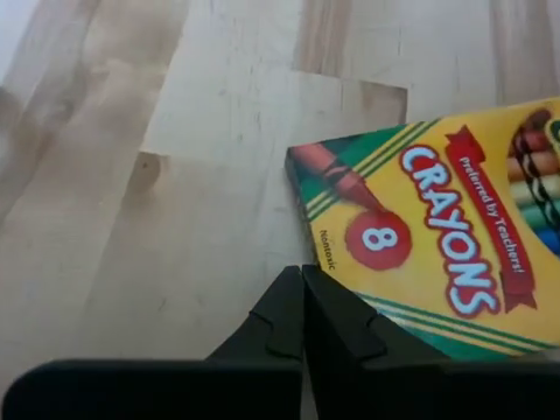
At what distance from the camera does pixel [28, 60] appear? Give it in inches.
about 4.7 inches
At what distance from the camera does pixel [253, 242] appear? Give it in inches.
about 4.2 inches
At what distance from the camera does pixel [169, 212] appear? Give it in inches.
about 4.2 inches
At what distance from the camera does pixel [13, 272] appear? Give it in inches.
about 3.9 inches
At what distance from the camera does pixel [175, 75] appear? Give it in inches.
about 4.8 inches
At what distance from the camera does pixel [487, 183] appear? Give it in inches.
about 4.1 inches
